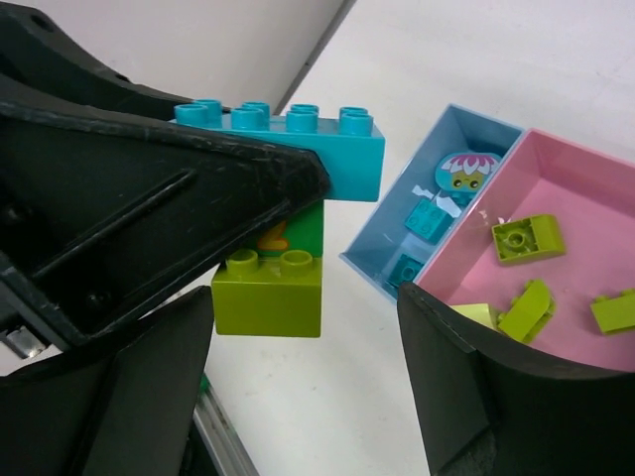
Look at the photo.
Let me know the depth of the point at (225, 321).
[A] 5.7 cm [B] 11.9 cm
[B]
From this vantage point, how far off is the point at (402, 455)?
[A] 34.3 cm [B] 73.4 cm
[A]
How far back from the lens is the point at (568, 37)?
[A] 20.6 cm [B] 65.5 cm [C] 36.7 cm
[C]
